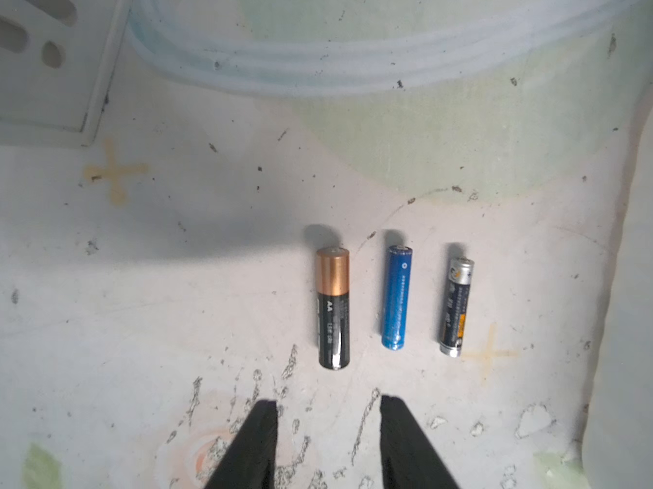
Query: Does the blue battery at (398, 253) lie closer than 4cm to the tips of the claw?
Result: No
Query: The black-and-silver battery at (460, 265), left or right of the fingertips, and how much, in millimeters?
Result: 57mm right
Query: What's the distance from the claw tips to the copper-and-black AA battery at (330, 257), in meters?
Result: 0.050m
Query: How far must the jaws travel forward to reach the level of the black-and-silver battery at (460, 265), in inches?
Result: 2.2in
